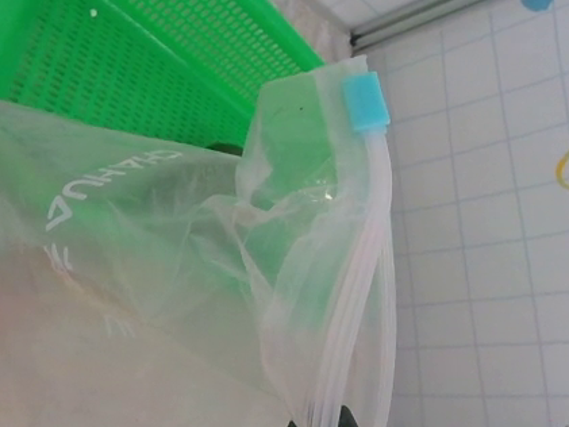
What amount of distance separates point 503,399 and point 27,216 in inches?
25.00

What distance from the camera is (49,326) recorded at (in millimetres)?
342

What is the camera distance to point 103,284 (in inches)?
14.47

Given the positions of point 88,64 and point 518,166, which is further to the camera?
point 518,166

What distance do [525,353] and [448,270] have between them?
0.156 metres

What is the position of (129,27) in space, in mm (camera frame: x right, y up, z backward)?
(-133, 159, -476)

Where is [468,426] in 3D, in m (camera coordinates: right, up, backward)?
(0.262, -0.303, -0.719)

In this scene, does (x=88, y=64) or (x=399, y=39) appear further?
(x=399, y=39)

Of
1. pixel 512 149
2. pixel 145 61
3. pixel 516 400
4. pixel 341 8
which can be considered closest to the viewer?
pixel 145 61

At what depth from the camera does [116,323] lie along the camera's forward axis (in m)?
0.371

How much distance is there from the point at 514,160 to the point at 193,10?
0.486m

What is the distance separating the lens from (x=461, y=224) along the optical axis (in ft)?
2.510

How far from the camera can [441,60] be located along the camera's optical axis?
0.817 meters

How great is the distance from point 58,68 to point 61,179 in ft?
0.327

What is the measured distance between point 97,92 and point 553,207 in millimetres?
577

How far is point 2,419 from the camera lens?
0.309m

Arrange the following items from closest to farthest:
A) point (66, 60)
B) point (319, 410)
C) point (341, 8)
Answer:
point (319, 410) → point (66, 60) → point (341, 8)

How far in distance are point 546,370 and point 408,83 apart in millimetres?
475

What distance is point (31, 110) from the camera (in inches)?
15.12

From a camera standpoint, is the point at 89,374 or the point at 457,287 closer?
the point at 89,374

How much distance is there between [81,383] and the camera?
1.143ft

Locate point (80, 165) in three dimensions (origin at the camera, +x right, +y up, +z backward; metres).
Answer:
(-0.141, 0.033, -0.379)

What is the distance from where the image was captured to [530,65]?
73.5 centimetres
